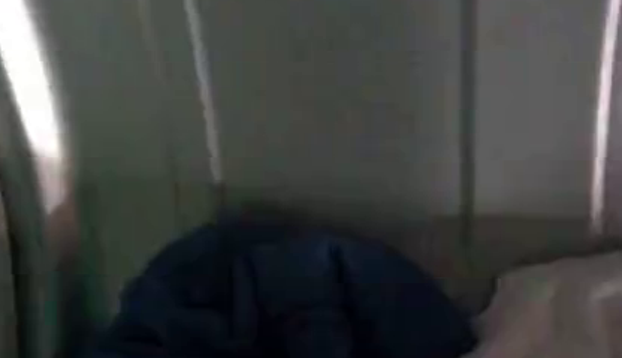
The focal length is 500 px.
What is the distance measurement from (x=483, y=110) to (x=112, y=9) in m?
0.138

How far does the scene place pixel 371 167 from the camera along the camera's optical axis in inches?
7.54

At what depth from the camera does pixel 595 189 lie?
0.193 meters

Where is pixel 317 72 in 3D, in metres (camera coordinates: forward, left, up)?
(0.182, -0.002, 0.038)

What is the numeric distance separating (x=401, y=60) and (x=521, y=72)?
1.67 inches

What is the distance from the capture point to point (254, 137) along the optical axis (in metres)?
0.189

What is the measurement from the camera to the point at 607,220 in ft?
0.640

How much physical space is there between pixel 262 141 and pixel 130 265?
75mm

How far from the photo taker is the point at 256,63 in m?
0.182

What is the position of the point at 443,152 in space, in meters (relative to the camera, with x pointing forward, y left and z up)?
(0.190, -0.049, 0.010)

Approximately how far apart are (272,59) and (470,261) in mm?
110

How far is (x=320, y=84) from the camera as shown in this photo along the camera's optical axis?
184 mm

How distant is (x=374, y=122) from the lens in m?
0.187

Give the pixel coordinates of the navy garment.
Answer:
(284, 316)

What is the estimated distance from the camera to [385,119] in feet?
0.612
